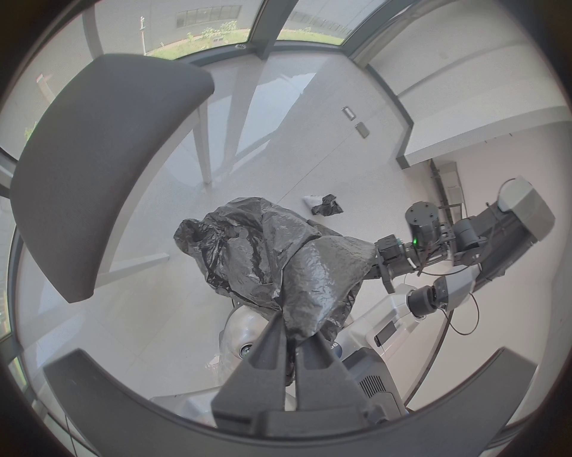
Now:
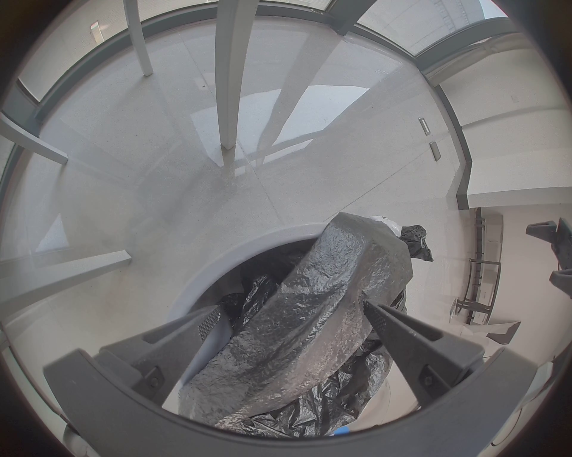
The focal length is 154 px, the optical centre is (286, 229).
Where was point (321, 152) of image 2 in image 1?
[262, 168]
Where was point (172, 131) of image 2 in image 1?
[173, 179]
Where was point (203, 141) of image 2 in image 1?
[193, 181]
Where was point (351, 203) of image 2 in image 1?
[288, 192]
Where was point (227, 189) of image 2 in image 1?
[214, 204]
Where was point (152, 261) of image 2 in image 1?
[182, 254]
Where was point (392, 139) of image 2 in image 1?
[314, 138]
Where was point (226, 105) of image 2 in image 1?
[205, 167]
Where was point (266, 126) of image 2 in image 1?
[226, 163]
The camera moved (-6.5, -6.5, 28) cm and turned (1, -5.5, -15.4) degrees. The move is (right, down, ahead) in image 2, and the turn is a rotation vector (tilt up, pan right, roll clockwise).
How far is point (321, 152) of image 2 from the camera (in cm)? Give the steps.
In image 1: (262, 168)
Lens distortion: too large to triangulate
Estimated depth ≈ 37.8 cm
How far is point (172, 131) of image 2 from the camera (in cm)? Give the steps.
In image 1: (173, 179)
Lens distortion: too large to triangulate
Estimated depth ≈ 25.8 cm
